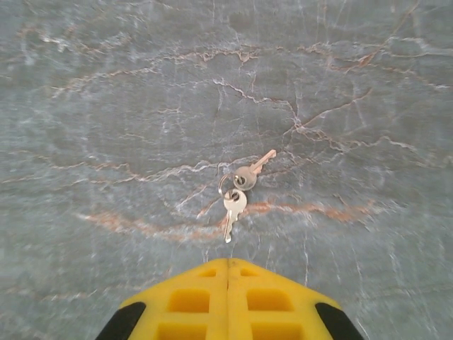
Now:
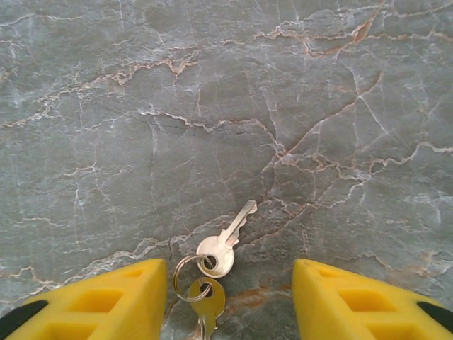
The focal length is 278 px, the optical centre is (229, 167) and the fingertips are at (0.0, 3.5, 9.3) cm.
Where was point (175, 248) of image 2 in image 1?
[220, 169]
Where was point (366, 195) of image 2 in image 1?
[343, 161]
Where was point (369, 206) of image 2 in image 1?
[343, 167]
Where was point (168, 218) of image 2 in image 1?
[220, 151]
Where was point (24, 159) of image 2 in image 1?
[132, 96]
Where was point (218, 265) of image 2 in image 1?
[245, 183]
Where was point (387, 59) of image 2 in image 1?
[377, 80]
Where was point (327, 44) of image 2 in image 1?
[342, 63]
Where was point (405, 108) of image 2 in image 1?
[380, 113]
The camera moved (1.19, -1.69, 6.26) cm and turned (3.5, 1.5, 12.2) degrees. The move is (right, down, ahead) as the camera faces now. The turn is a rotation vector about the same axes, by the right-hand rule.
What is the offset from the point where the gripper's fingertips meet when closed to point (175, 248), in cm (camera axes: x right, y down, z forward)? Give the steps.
In image 1: (220, 169)
Lens distortion: small
Without the rotation = (220, 169) rotated by (-3.5, -1.5, -12.2) degrees = (215, 189)
Shift in y = 189 - 248 = -59 px
Pixels from centre = 189 - 167 = 22 px
Depth = (focal length * move down - pixels from centre * move ahead) / shift = (278 * (-1.69) - 22 * 6.26) / (-59) = (-469.82 - 137.72) / (-59) = -607.54 / (-59) = 10.3 cm
Right of the camera = (x - centre x) * depth / focal length = (175 - 229) * 10.3 / 278 = -2.0 cm
Down from the camera = (y - centre y) * depth / focal length = (248 - 167) * 10.3 / 278 = 3.0 cm
From the fingertips = (right, down, depth) - fingertips = (-2.0, 3.0, 10.3) - (0.0, 3.5, 9.3) = (-2.0, -0.5, 1.0) cm
Between the fingers? maybe
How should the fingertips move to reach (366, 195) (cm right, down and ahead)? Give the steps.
In image 1: (343, 161)
Lens distortion: small
Without the rotation = (343, 161) rotated by (-3.5, -1.5, -12.2) degrees = (332, 155)
Shift in y = 155 - 195 = -40 px
Pixels from centre = 155 - 167 = -12 px
Depth = (focal length * move down - pixels from centre * move ahead) / shift = (278 * (-1.69) - (-12) * 6.26) / (-40) = (-469.82 - (-75.12)) / (-40) = -394.7 / (-40) = 9.9 cm
Right of the camera = (x - centre x) * depth / focal length = (366 - 229) * 9.9 / 278 = 4.9 cm
Down from the camera = (y - centre y) * depth / focal length = (195 - 167) * 9.9 / 278 = 1.0 cm
From the fingertips = (right, down, depth) - fingertips = (4.9, 1.0, 9.9) - (0.0, 3.5, 9.3) = (4.9, -2.5, 0.6) cm
Between the fingers? no
